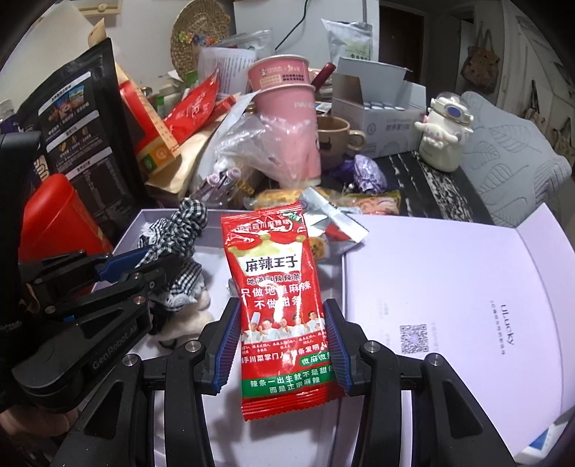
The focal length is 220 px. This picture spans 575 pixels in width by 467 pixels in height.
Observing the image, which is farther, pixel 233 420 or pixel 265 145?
pixel 265 145

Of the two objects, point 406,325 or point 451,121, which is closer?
point 406,325

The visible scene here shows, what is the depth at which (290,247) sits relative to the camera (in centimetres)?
13.9

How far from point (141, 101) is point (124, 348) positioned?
0.235 meters

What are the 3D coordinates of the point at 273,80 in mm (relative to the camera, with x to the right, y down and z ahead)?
(-11, -195, 209)

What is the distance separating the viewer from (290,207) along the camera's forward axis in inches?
6.22

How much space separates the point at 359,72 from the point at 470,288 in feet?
1.256

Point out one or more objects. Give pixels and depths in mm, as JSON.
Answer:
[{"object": "open lid", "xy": [449, 287], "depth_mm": 124}]

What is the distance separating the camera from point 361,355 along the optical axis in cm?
7.3

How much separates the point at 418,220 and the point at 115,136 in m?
0.323

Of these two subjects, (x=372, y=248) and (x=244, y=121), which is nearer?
(x=372, y=248)

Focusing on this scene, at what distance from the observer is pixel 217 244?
0.769ft

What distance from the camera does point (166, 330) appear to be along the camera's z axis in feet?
0.513

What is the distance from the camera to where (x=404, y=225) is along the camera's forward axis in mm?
169

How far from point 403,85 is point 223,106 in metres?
0.408

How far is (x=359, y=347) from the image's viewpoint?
7.6cm

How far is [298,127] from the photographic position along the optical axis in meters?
0.211

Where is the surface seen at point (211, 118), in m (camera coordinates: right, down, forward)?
(-0.096, -0.171, 0.250)
